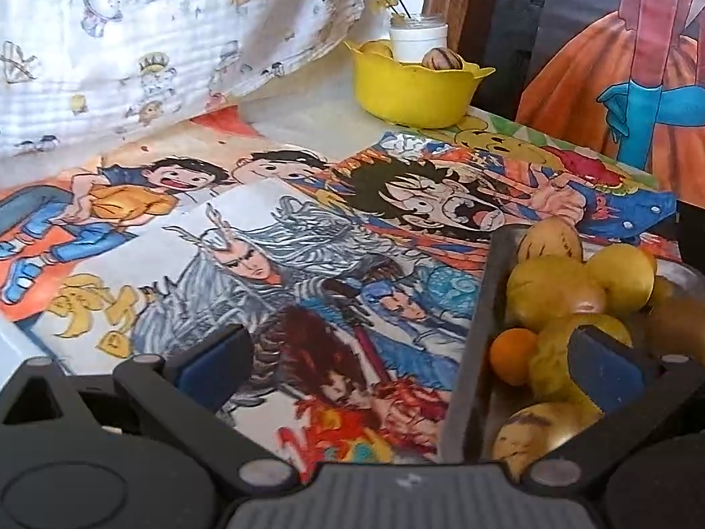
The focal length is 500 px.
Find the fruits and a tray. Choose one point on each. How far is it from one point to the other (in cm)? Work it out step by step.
Fruits: at (547, 293), depth ~ 28.5 cm
Tray: at (477, 333), depth ~ 27.8 cm
Gap in the image plane ~ 4.8 cm
Depth gap = 28.5 - 27.8 = 0.7 cm
Straight-line distance = sqrt(gap in the image plane**2 + depth gap**2) = sqrt(4.8**2 + 0.7**2) = 4.9 cm
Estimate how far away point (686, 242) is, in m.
0.990
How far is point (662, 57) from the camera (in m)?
0.881
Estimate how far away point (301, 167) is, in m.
0.493
